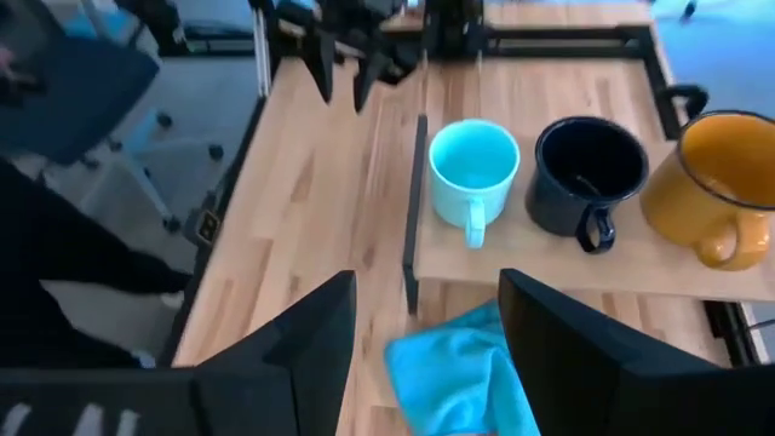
1. Which way and how far, horizontally and vertically, to line the fingers up with the blue cloth at pixel (451, 365)? [inches]
Needs 2.3 inches right and 11.2 inches down to point at the blue cloth at pixel (451, 365).
2. How far across, left or right, is the black mug at pixel (590, 175) from the jaws? [inches]
Maybe 7.8 inches right.
3. Looking at the image, does the smooth round teal mug at pixel (475, 149) sit to the right of the end effector?
Yes.
4. Which side of the fingers is the amber mug at pixel (709, 191) on, and how far over? [inches]
From here, 10.4 inches right.
5. How far are the gripper fingertips from the handle at pixel (593, 212)? [inches]
Close to 12.3 inches.
6. Give me the range from the camera to the amber mug at pixel (709, 191). [inches]
The depth is 13.4 inches.
